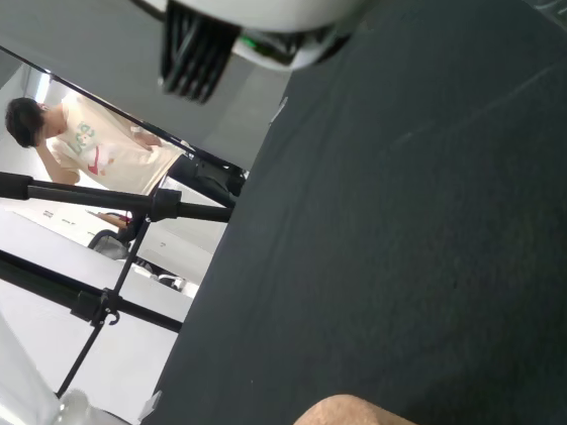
<question>Give me the range from the camera to the spot at [83, 6]. (Unit: meters) Digits only.</question>
<answer>1.517</answer>
<question>checking depth order, the spot at [362, 277] or the spot at [378, 343] nearer the camera?</question>
<answer>spot at [378, 343]</answer>
<question>Where along the depth axis is the spot at [319, 303], counting from the camera? (Unit: meters) Digits only.</question>
<answer>0.292</answer>
<question>How far back from the lens is the spot at [295, 255]? (Unit: meters) Digits only.</question>
<answer>0.371</answer>
